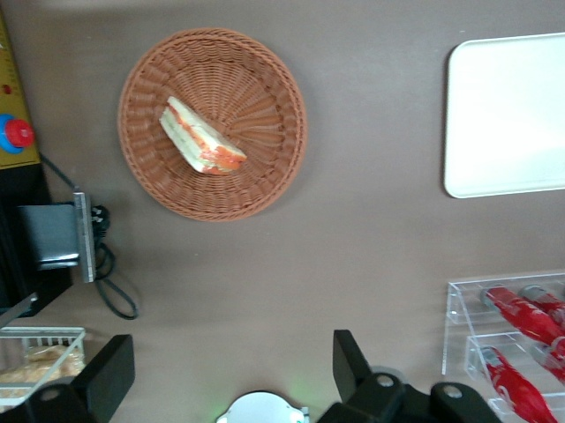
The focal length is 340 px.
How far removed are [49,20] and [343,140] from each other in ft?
1.655

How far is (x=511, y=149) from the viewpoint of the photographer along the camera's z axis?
1.999ft

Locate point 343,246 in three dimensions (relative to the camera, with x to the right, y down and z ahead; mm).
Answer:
(112, 57, 650)

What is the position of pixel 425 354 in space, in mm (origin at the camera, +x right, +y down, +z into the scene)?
(296, 294, 720)

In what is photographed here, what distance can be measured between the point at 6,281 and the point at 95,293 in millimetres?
175

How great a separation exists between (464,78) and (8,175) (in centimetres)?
73.7

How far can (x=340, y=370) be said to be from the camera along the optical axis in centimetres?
13.3

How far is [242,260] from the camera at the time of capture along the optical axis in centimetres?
65.0

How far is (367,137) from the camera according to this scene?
1.960ft

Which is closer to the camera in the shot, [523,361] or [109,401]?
[109,401]

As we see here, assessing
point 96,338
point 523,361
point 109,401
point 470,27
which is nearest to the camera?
point 109,401

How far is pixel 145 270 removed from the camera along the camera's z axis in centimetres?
64.8

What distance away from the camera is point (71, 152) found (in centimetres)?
58.5

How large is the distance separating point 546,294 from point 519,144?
0.974ft

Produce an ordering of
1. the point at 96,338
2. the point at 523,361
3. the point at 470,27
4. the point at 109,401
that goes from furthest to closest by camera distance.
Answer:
the point at 523,361
the point at 96,338
the point at 470,27
the point at 109,401

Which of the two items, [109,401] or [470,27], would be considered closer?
[109,401]

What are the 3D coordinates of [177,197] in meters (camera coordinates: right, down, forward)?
(-0.180, -0.031, 0.572)

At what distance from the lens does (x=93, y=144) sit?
58.3cm

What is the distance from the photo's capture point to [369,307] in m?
0.686

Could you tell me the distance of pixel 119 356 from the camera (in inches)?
5.15

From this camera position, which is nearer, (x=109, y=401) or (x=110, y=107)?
(x=109, y=401)

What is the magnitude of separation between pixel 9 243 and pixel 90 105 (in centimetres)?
24.8

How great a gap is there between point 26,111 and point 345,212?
22.21 inches
